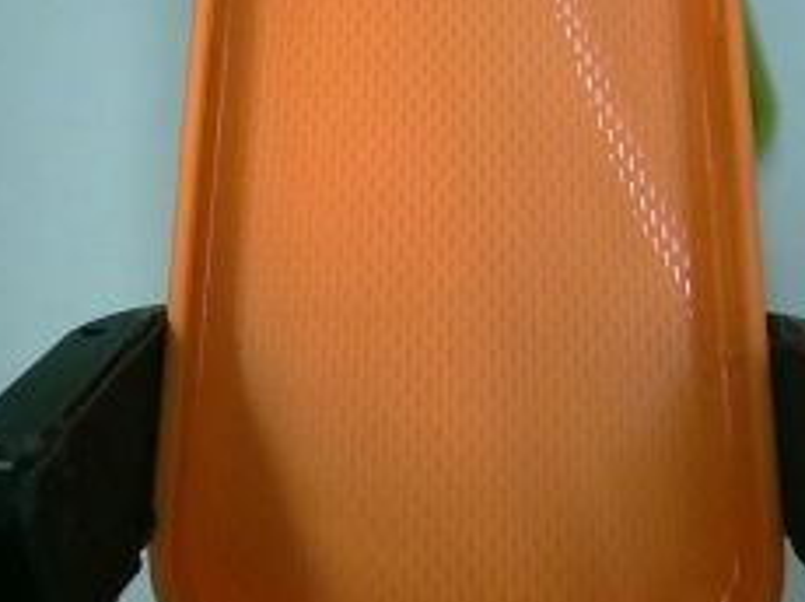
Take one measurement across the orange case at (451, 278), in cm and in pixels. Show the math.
True span: about 6.6 cm
Opposite edges: (173, 278), (757, 278)
Apparent span = 757 - 173 = 584 px
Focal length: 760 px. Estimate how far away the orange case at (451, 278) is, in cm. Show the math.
Depth = focal length * true span / apparent span = 760 * 6.6 / 584 = 8.6 cm
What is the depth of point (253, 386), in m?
0.088
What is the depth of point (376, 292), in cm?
9.1
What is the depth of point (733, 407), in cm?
8.7
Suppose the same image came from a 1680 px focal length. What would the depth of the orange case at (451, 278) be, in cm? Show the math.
Depth = focal length * true span / apparent span = 1680 * 6.6 / 584 = 19.0 cm
